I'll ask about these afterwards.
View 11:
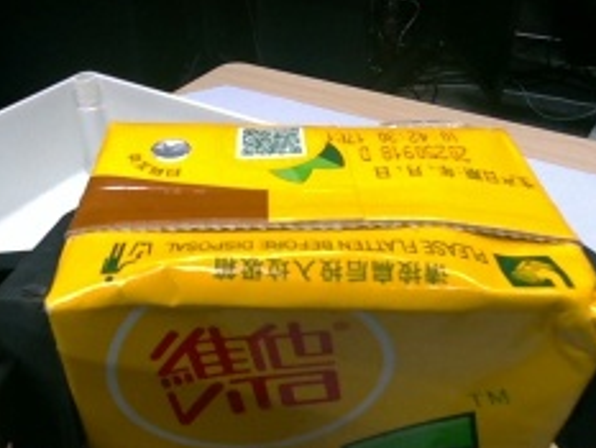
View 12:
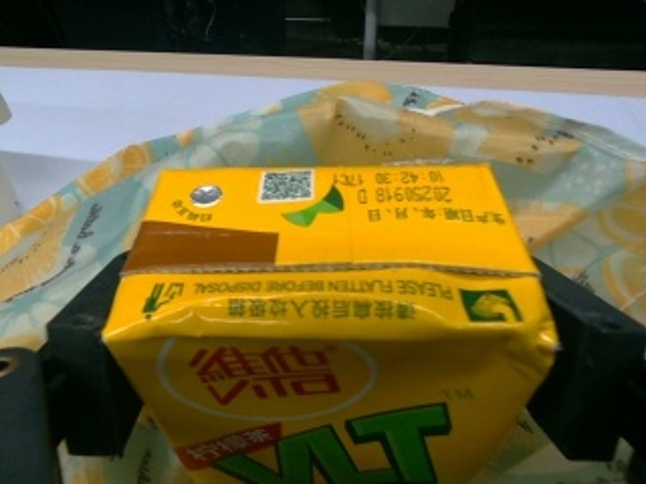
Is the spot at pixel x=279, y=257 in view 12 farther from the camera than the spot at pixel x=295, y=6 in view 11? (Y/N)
N
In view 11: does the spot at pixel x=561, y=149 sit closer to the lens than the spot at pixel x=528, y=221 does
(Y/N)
N
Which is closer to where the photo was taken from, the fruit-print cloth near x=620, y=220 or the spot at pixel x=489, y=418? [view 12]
The spot at pixel x=489, y=418
